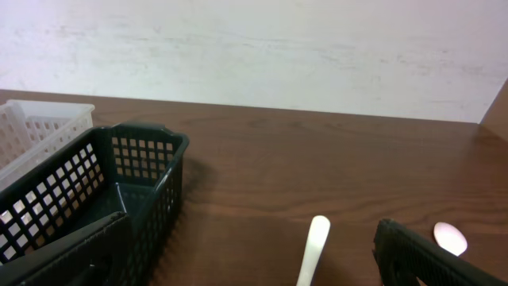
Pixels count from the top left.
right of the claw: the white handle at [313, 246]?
yep
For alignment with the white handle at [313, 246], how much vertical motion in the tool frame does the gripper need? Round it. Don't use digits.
down fifteen centimetres
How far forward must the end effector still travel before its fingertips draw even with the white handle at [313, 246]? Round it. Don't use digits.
fourteen centimetres
